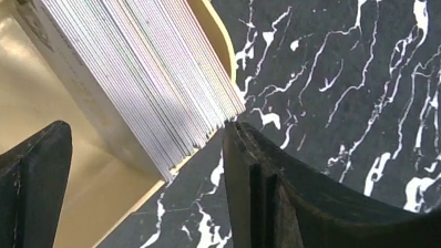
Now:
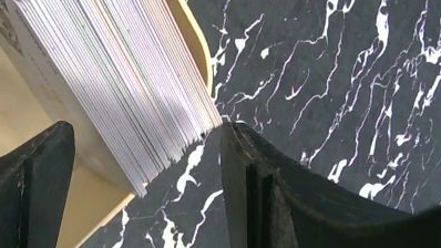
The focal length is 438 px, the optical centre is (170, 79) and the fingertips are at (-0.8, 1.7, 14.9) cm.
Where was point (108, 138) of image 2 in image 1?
[134, 127]
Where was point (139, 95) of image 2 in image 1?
[161, 84]
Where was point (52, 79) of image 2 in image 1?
[79, 71]
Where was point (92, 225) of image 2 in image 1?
[120, 214]
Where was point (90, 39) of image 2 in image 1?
[111, 31]
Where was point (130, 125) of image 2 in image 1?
[154, 113]
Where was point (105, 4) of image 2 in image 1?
out of view
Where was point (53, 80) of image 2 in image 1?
[80, 72]
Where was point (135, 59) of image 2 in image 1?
[156, 49]
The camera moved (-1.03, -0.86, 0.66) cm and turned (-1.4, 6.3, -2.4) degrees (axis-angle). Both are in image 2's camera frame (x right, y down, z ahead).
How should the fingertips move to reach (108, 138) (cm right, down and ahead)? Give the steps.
Match in image 1: (134, 127)
Lens distortion: small
Without the rotation = (134, 127) rotated by (1.4, -6.3, 2.4) degrees = (83, 114)
Disparity in x = 83 − 108 = -25 px
Pixels from centre = 83 − 170 = -87 px
Depth = (focal length × move right − pixels from centre × move ahead) / disparity = (438 × (-1.03) − (-87) × 0.66) / (-25) = (-451.14 − (-57.42)) / (-25) = -393.72 / (-25) = 15.7 cm
Right of the camera = (x − centre x) × depth / focal length = (108 − 170) × 15.7 / 438 = -2.2 cm
Down from the camera = (y − centre y) × depth / focal length = (138 − 79) × 15.7 / 438 = 2.1 cm
From the fingertips = (right, down, depth) − fingertips = (-2.2, 2.1, 15.7) − (-0.8, 1.7, 14.9) = (-1.4, 0.4, 0.8) cm
Would the fingertips close on that exact spot? maybe
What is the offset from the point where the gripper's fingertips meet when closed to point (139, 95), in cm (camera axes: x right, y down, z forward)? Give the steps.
Match in image 1: (161, 84)
Lens distortion: small
Without the rotation = (161, 84) rotated by (1.4, -6.3, 2.4) degrees = (113, 72)
Disparity in x = 113 − 139 = -26 px
Pixels from centre = 113 − 170 = -57 px
Depth = (focal length × move right − pixels from centre × move ahead) / disparity = (438 × (-1.03) − (-57) × 0.66) / (-26) = (-451.14 − (-37.62)) / (-26) = -413.52 / (-26) = 15.9 cm
Right of the camera = (x − centre x) × depth / focal length = (139 − 170) × 15.9 / 438 = -1.1 cm
Down from the camera = (y − centre y) × depth / focal length = (95 − 79) × 15.9 / 438 = 0.6 cm
From the fingertips = (right, down, depth) − fingertips = (-1.1, 0.6, 15.9) − (-0.8, 1.7, 14.9) = (-0.3, -1.1, 1.0) cm
Would the fingertips close on that exact spot? maybe
